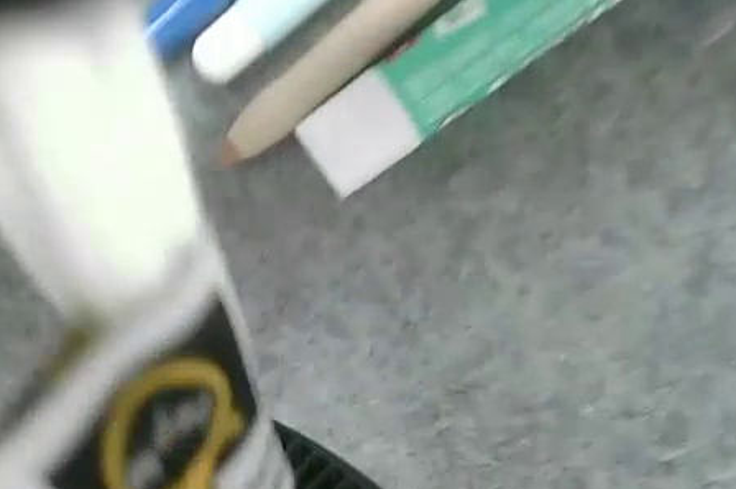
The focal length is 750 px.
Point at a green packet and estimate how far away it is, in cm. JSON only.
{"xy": [536, 2], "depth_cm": 15.3}
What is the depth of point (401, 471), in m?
0.205
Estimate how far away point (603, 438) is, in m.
0.201
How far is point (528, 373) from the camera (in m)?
0.194
